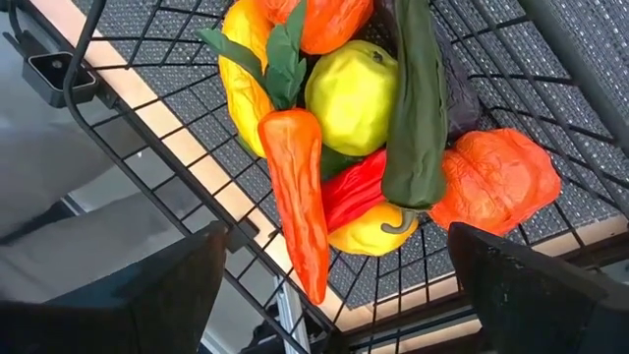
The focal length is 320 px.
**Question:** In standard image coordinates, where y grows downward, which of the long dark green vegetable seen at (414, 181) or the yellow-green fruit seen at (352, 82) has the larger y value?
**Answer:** The long dark green vegetable

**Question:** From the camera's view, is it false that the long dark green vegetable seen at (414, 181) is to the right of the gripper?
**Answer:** No

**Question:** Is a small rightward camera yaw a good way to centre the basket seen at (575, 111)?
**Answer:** Yes

